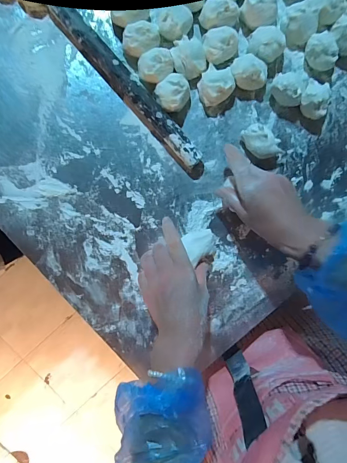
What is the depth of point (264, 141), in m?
0.436
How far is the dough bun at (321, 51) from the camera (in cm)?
44.7
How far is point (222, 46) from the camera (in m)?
0.421
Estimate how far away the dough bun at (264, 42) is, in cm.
44.3
